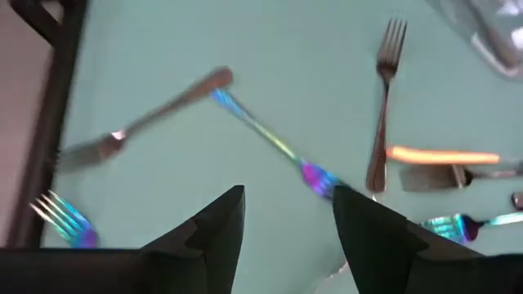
Q: Which direction, left or right, aligns the end effector with the shiny blue-teal fork near (53, 208)?
A: left
B: right
A: A: left
Q: How much higher or lower than the tool line is the shiny blue-teal fork near (53, 208), as seen by the wrist camera?
A: up by 7.9 centimetres
B: down by 7.9 centimetres
A: B: down by 7.9 centimetres
Q: Along the direction of approach, how far does the shiny blue-teal fork near (53, 208) lie ahead of the tips?
A: 20.9 centimetres
B: 11.2 centimetres
C: 39.2 centimetres
D: 6.0 centimetres
A: B: 11.2 centimetres
Q: How far must I translate sideways so my jaws align with the dark fork near (389, 53)?
A: right by 13.8 centimetres
B: left by 13.8 centimetres
A: A: right by 13.8 centimetres
